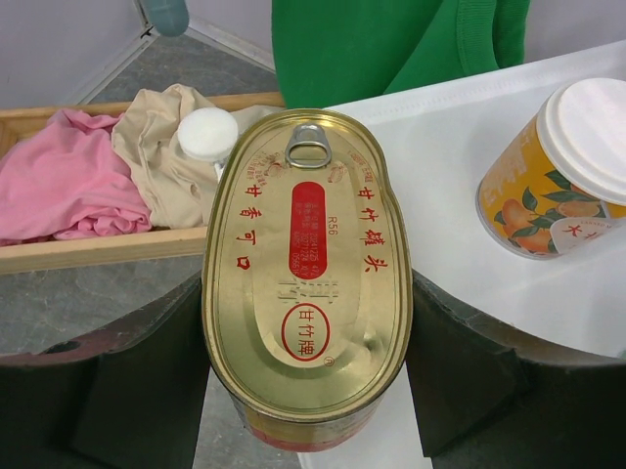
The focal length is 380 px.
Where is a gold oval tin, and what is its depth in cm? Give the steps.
Location: (307, 308)
Edge pixels: (203, 280), (410, 280)
Size in pixels = 410 - 203 = 207 px
Physical size ≈ 6.6 cm
Depth = focal length * physical size / size in pixels = 380 * 6.6 / 207 = 12.1 cm
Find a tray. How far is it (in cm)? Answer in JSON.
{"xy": [21, 124], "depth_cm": 55.2}
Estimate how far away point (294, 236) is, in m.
0.128
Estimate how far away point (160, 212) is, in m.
0.481
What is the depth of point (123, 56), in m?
0.685
